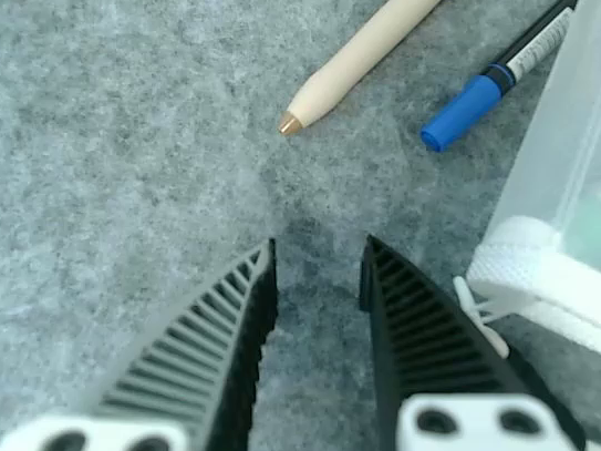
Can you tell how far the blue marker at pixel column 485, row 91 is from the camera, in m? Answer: Its depth is about 0.138 m.
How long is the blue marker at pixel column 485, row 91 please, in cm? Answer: 5.9 cm end to end.
